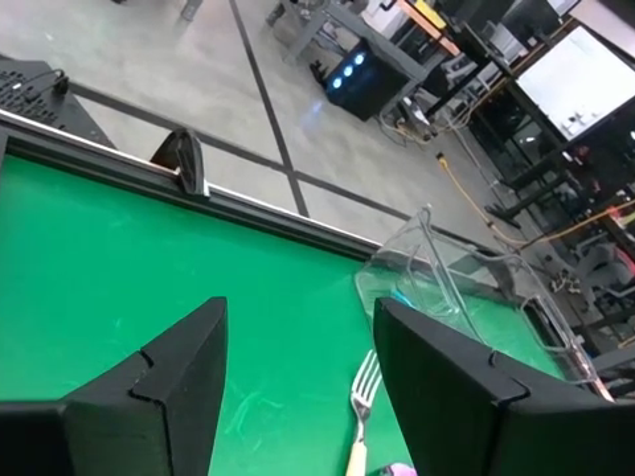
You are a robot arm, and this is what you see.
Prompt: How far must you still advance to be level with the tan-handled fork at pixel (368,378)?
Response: 22.8 cm

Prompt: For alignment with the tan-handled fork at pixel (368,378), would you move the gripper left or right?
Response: Right

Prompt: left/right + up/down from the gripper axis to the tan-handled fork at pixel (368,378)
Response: 8.6 cm to the right, 19.5 cm down

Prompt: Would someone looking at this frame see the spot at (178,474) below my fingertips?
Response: Yes

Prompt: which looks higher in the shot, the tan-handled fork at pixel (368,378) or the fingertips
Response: The fingertips

